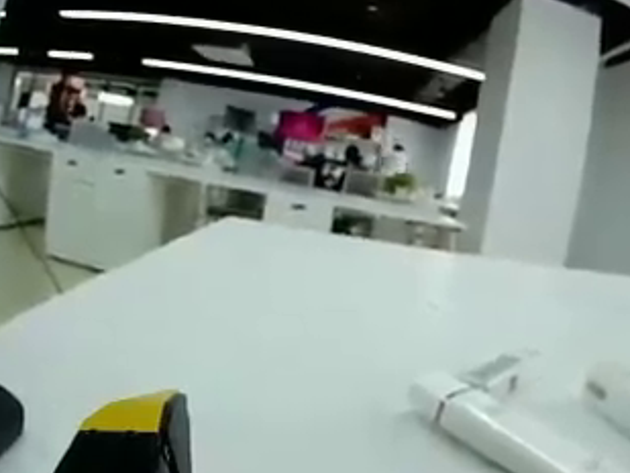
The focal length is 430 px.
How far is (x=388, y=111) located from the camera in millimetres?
5120

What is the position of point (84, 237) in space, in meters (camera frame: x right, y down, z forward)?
(-1.512, 0.038, 2.524)

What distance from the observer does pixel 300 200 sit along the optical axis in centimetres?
253.3

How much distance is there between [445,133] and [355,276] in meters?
4.812

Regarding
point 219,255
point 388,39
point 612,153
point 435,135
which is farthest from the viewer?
point 435,135

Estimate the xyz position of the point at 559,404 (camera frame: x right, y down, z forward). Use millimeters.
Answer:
(206, 156, 318)

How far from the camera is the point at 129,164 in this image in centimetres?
245.0

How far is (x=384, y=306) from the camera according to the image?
573 mm

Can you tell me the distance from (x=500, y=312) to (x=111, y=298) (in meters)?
0.529

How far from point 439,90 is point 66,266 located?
4.496 m

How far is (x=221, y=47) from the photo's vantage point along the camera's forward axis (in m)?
4.927

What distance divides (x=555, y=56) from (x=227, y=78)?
391.5 cm

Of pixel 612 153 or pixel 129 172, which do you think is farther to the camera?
pixel 612 153

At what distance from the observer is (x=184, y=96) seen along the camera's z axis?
5213mm

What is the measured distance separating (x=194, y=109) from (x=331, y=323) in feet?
17.260

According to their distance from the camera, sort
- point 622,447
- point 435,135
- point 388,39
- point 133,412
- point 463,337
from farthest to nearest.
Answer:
1. point 435,135
2. point 388,39
3. point 463,337
4. point 622,447
5. point 133,412

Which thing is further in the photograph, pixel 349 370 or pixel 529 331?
pixel 529 331

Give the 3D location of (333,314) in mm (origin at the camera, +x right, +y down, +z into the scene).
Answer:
(20, 93, 512)

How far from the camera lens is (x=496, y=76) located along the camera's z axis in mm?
2922

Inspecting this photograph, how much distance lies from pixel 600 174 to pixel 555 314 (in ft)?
11.369

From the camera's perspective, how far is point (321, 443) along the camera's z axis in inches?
9.58

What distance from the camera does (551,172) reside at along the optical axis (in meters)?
2.777

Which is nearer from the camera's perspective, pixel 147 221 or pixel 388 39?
pixel 147 221
